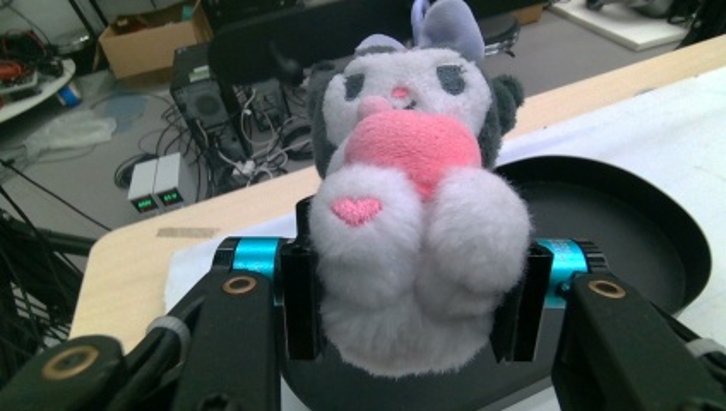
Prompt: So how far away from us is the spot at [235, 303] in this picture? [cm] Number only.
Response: 6.6

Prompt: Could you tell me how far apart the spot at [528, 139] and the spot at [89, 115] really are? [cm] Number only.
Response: 232.5

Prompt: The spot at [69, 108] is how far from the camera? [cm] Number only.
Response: 207.4

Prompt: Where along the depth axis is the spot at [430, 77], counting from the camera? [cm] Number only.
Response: 8.7

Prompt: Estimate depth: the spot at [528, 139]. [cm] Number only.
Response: 38.1

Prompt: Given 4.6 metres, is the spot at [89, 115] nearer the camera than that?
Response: yes

